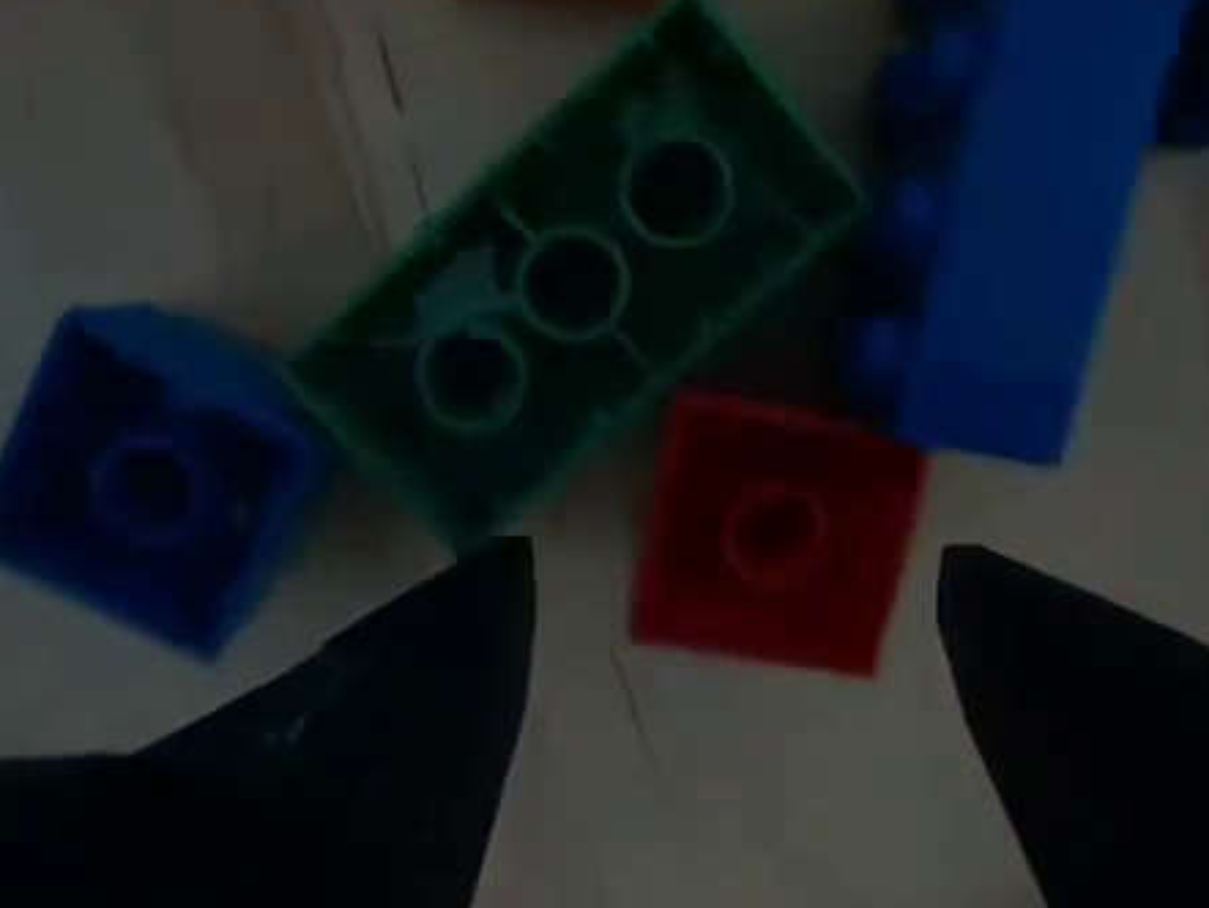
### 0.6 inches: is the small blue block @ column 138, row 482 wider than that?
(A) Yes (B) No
(A) Yes

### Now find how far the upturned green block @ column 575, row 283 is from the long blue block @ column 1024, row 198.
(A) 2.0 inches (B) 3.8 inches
(A) 2.0 inches

